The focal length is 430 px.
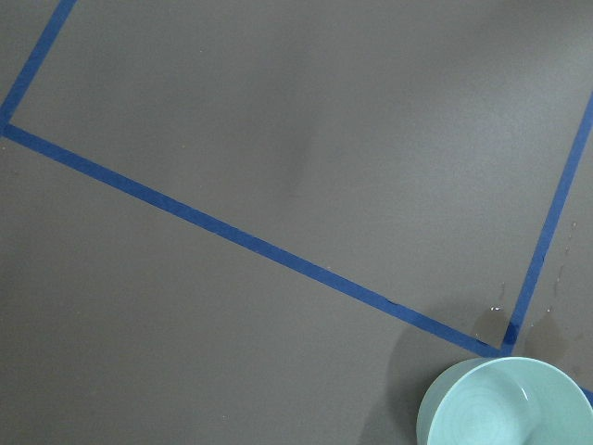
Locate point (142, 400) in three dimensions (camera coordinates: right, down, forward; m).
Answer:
(-0.106, 0.122, 0.296)

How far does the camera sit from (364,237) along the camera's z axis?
320 millimetres

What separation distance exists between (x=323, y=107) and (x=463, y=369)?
21.0 centimetres

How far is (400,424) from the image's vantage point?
1.024 ft

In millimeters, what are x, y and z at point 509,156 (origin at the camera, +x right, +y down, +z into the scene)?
(166, -53, 335)

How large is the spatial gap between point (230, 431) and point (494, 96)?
0.319 metres

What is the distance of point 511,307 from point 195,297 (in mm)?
237

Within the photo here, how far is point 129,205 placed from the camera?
11.99 inches

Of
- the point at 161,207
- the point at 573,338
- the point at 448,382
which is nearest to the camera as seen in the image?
the point at 448,382

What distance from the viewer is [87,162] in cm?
30.4

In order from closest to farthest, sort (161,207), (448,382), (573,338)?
1. (448,382)
2. (161,207)
3. (573,338)

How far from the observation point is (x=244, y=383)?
0.304 meters

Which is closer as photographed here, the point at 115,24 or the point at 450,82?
the point at 115,24

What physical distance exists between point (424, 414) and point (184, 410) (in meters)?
0.165

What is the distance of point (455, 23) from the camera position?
0.339 meters

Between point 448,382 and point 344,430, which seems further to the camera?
point 344,430

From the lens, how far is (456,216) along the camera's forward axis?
0.328 metres

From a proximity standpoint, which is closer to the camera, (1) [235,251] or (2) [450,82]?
(1) [235,251]

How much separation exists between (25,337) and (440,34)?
376 millimetres

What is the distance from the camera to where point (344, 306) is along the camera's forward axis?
31.4 cm

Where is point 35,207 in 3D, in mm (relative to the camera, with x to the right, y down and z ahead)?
(-181, -12, 298)

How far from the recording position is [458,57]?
33.7 cm

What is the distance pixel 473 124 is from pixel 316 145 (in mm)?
125
